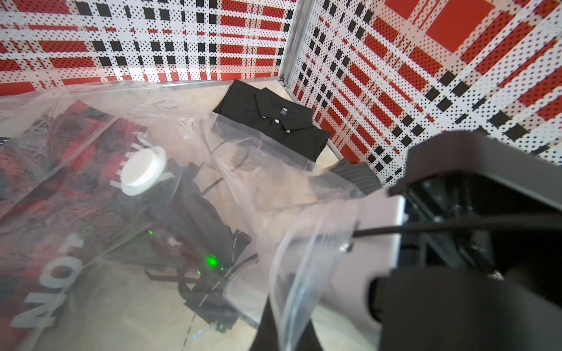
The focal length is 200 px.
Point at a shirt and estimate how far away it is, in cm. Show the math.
Pixel: (254, 107)
Endpoints: (226, 92), (326, 142)
Size in pixels = √((326 − 226)² + (142 − 92)²) = 112 px
True size ≈ 29.7 cm
Depth = focal length × true size ÷ size in pixels = 200 × 29.7 ÷ 112 = 53.0 cm
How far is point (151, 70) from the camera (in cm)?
51.7
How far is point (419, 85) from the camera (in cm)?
42.2
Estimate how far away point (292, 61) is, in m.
0.686
